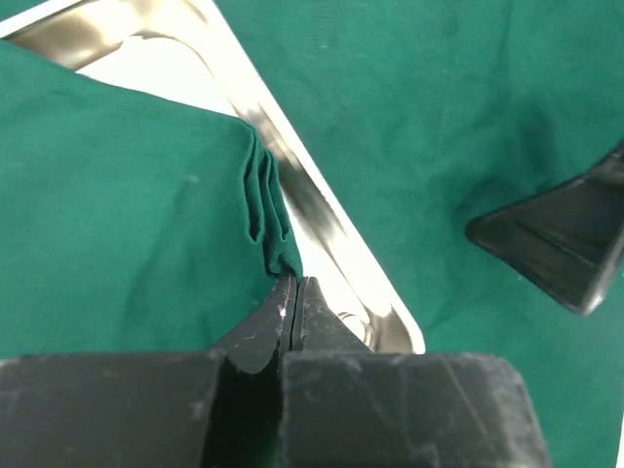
**Check whether the distance from the camera to the drape at column 268, row 230 exceeds 4 inches. Reply YES or NO.**
YES

**How far does the surface at column 366, row 138 lie from the point of view of this shot?**
Roughly 9.4 inches.

**what is distance of the surface at column 426, row 264 to the camera**
The camera is 10.0 inches from the surface at column 426, row 264.

**Please compare the surface at column 327, row 367 and the surface at column 274, row 23 and say which is nearer to the camera.**
The surface at column 327, row 367 sits closer.

